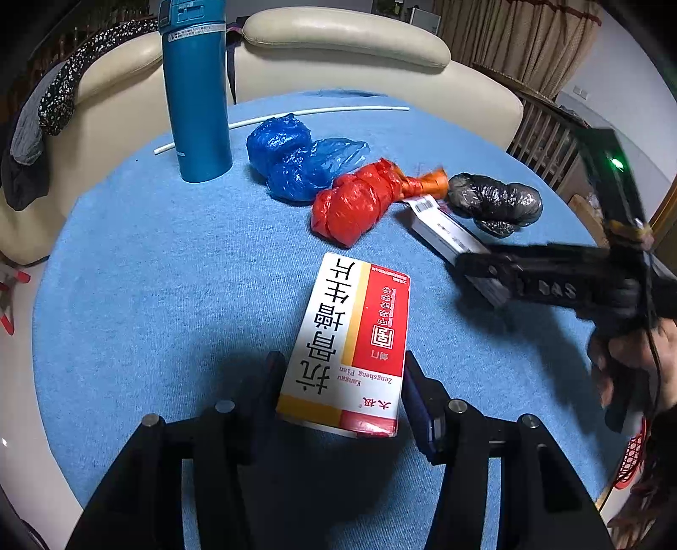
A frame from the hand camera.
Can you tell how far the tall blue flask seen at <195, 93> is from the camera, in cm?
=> 16.2 centimeters.
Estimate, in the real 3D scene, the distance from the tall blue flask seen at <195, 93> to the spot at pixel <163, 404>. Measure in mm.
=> 256 millimeters.
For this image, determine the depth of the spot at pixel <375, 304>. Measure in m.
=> 0.113 meters.
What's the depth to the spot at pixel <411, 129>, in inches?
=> 16.2 inches.
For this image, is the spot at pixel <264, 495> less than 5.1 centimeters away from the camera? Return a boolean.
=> False
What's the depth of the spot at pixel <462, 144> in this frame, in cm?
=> 42.0 centimeters.
